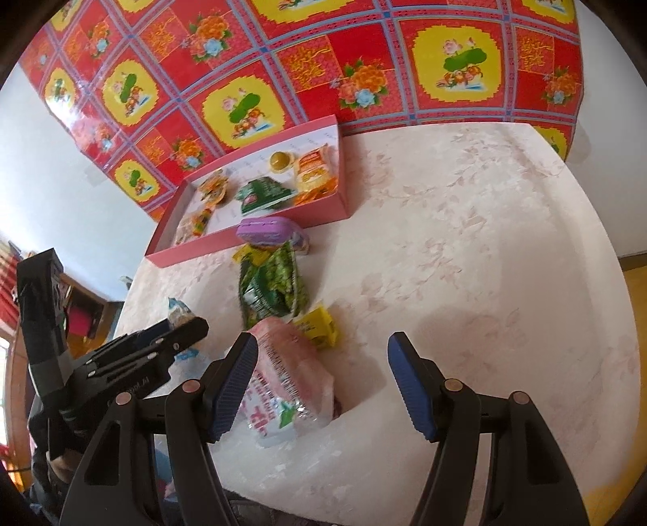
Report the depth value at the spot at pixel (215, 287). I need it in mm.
I'd estimate 238 mm.
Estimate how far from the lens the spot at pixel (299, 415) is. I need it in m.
The spot at pixel (299, 415) sits about 0.115 m away.
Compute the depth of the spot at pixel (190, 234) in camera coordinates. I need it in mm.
Approximately 290 mm.
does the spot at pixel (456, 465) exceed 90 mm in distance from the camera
No.
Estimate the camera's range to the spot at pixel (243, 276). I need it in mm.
Its depth is about 190 mm.
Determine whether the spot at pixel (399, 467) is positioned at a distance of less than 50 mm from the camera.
No.
